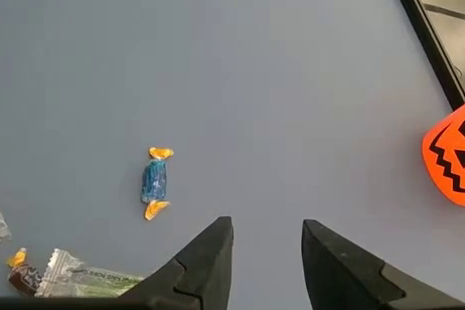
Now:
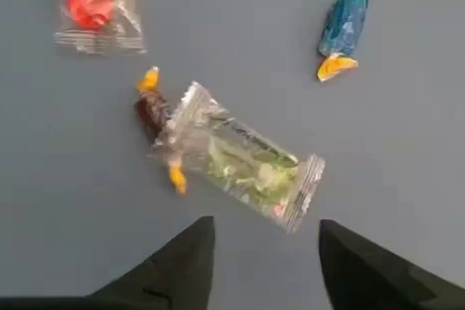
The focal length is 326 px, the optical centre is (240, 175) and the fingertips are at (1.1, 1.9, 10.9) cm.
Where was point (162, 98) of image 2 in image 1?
[32, 267]
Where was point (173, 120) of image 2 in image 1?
[44, 281]
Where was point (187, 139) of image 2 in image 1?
[58, 291]
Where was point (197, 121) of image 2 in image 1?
[63, 276]
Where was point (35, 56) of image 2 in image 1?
out of view
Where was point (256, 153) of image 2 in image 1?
[112, 284]
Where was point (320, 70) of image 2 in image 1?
[146, 213]
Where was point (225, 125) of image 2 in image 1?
[86, 273]
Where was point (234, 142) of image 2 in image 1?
[94, 283]
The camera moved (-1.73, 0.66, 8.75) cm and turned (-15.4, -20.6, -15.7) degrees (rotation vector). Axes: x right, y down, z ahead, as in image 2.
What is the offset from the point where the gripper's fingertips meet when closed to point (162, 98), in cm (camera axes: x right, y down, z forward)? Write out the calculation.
Match in image 1: (32, 267)
Lens distortion: small
Without the rotation = (32, 267) rotated by (15.4, 20.6, 15.7) degrees = (170, 135)
Disparity in y = 135 - 98 = 37 px
Pixels from centre = 135 - 175 = -40 px
Depth = (focal length × move down - pixels from centre × move ahead) / disparity = (326 × 0.66 - (-40) × 8.75) / 37 = (215.16 - (-350)) / 37 = 565.16 / 37 = 15.3 cm
Right of the camera = (x - centre x) × depth / focal length = (162 - 240) × 15.3 / 326 = -3.7 cm
Down from the camera = (y - centre y) × depth / focal length = (98 - 175) × 15.3 / 326 = -3.6 cm
From the fingertips = (right, down, depth) - fingertips = (-3.7, -3.6, 15.3) - (1.1, 1.9, 10.9) = (-4.8, -5.5, 4.4) cm
Would closing now pinch that exact spot? no
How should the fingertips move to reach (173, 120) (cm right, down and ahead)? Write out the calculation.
Match in image 1: (44, 281)
Lens distortion: small
Without the rotation = (44, 281) rotated by (15.4, 20.6, 15.7) degrees = (176, 150)
Disparity in y = 150 - 120 = 30 px
Pixels from centre = 150 - 175 = -25 px
Depth = (focal length × move down - pixels from centre × move ahead) / disparity = (326 × 0.66 - (-25) × 8.75) / 30 = (215.16 - (-218.75)) / 30 = 433.91 / 30 = 14.5 cm
Right of the camera = (x - centre x) × depth / focal length = (173 - 240) × 14.5 / 326 = -3.0 cm
Down from the camera = (y - centre y) × depth / focal length = (120 - 175) × 14.5 / 326 = -2.4 cm
From the fingertips = (right, down, depth) - fingertips = (-3.0, -2.4, 14.5) - (1.1, 1.9, 10.9) = (-4.1, -4.3, 3.6) cm
Would closing now pinch that exact spot? no
